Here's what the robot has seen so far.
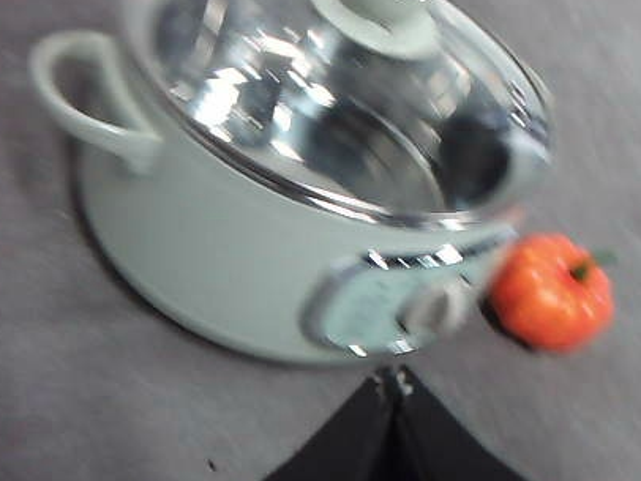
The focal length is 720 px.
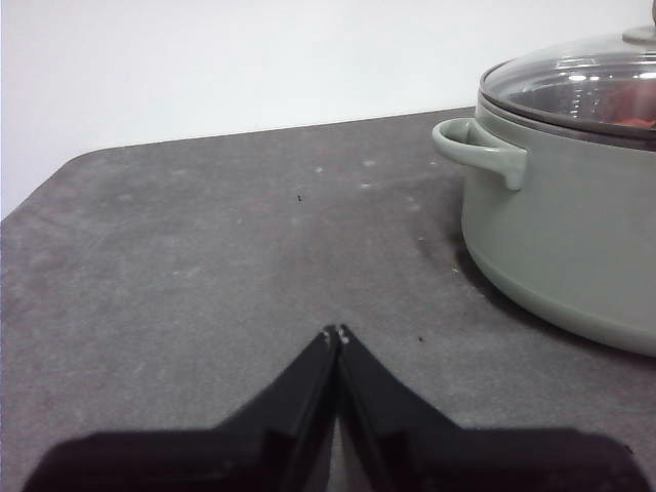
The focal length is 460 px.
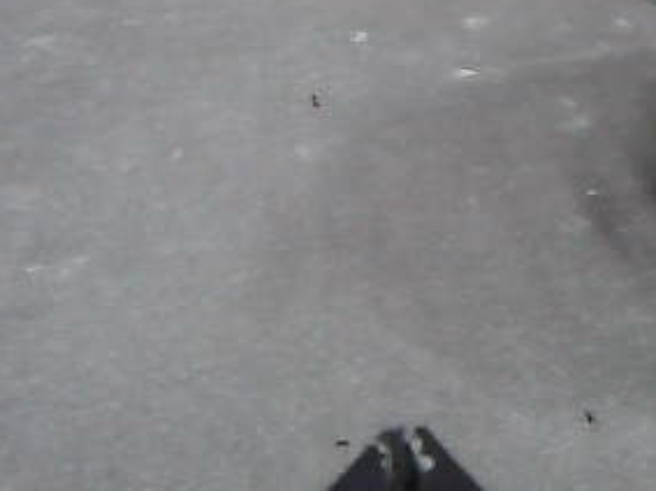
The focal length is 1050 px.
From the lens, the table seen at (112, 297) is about 387mm away.
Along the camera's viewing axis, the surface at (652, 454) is 289mm out.
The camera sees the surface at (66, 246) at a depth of 421mm.
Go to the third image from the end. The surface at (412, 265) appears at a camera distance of 325mm.
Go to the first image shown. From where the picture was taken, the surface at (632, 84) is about 810mm away.
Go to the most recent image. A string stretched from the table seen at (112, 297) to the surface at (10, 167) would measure 129mm.
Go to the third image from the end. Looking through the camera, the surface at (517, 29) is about 797mm away.
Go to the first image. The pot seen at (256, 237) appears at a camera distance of 317mm.
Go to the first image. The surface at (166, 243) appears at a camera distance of 347mm.
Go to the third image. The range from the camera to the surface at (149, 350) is 357mm.
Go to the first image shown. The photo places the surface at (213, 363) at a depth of 394mm.
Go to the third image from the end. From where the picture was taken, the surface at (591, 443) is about 440mm away.
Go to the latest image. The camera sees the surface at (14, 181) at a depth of 473mm.
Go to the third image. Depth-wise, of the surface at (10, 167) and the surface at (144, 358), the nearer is the surface at (144, 358).
